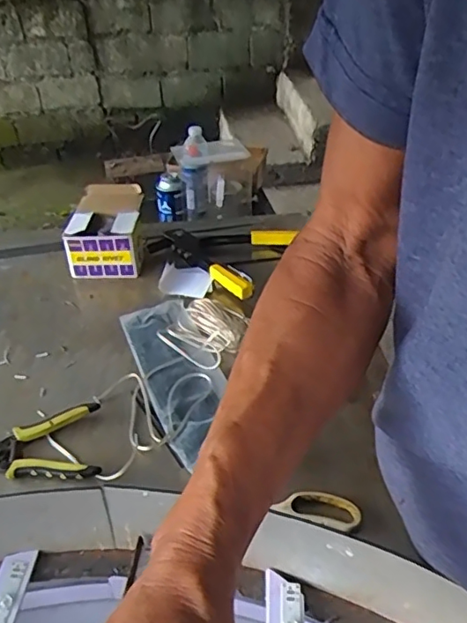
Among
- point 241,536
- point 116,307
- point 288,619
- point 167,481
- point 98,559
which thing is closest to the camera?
point 241,536

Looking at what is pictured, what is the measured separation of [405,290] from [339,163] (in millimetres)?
86

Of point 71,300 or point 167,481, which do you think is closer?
point 167,481

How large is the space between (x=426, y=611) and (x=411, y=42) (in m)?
0.345

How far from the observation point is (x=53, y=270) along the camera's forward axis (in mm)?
962

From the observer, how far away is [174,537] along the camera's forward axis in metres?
0.259

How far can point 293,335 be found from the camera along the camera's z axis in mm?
339

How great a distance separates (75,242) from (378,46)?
698 millimetres

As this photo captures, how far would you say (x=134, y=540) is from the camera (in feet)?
1.421

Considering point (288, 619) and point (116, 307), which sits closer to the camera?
point (288, 619)

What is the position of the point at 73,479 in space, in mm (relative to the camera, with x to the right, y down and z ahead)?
(-173, 182, 593)

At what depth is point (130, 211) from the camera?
954 mm

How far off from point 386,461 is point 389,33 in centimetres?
27.0

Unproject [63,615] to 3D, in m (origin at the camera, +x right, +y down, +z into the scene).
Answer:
(-0.153, 0.273, 0.486)

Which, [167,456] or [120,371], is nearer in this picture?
[167,456]

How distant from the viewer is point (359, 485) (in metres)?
0.581

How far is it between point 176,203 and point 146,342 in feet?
1.918

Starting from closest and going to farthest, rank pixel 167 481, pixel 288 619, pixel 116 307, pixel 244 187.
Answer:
pixel 288 619 < pixel 167 481 < pixel 116 307 < pixel 244 187

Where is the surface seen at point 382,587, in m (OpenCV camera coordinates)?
(0.103, 0.190, 0.384)

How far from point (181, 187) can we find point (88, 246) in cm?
44.6

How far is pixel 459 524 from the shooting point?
319 millimetres

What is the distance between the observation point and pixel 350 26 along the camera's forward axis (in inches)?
12.15

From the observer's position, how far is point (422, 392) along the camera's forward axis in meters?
0.321
